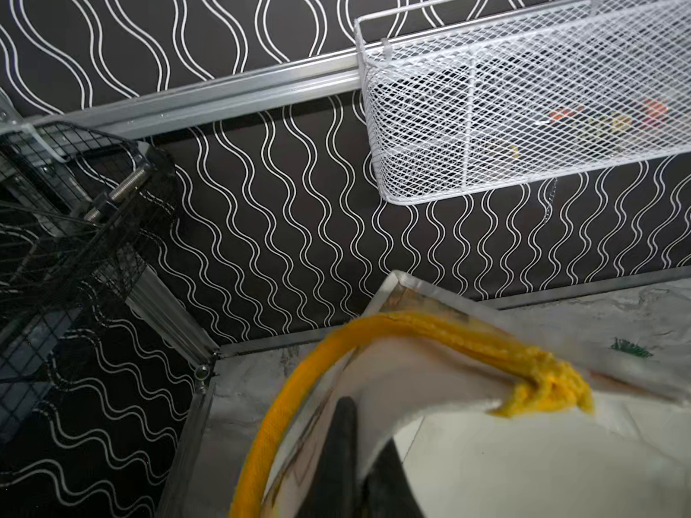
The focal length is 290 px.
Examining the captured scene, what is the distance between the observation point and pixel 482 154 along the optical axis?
0.215 metres

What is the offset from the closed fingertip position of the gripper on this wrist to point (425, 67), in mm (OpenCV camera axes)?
(48, -167, 89)

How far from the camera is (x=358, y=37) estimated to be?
0.243m

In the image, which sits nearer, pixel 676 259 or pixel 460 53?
pixel 460 53

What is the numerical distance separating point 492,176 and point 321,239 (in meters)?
0.260

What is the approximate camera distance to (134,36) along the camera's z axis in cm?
28.0

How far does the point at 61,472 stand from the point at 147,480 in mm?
122

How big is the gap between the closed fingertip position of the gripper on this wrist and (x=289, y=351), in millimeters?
451

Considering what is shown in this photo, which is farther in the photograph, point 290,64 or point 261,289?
point 261,289

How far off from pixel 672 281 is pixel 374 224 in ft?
1.656

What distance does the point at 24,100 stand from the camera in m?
0.311

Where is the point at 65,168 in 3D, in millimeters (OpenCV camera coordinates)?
(-307, -94, 335)

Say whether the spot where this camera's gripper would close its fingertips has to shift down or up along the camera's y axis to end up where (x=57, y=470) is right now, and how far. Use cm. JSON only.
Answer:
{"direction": "down", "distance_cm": 16.2}

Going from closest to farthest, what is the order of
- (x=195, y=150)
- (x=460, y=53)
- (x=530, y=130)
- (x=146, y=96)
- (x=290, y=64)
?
(x=460, y=53) → (x=530, y=130) → (x=290, y=64) → (x=146, y=96) → (x=195, y=150)

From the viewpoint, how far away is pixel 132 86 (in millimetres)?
305

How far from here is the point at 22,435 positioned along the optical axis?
0.310 m

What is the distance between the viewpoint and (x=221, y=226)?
413mm

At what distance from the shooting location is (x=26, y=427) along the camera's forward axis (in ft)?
1.031

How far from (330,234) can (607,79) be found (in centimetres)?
32.3

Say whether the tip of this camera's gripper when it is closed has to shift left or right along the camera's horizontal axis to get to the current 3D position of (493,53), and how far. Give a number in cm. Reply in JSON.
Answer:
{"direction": "right", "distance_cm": 9.0}

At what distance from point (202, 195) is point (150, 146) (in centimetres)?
9.5

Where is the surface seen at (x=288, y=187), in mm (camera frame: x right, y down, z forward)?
(-73, -87, 378)

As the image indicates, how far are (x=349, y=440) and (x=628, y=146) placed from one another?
28.5 cm

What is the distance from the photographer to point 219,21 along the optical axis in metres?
0.274

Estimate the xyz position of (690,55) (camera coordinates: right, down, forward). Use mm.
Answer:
(238, -131, 178)

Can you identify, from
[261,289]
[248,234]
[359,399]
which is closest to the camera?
[359,399]
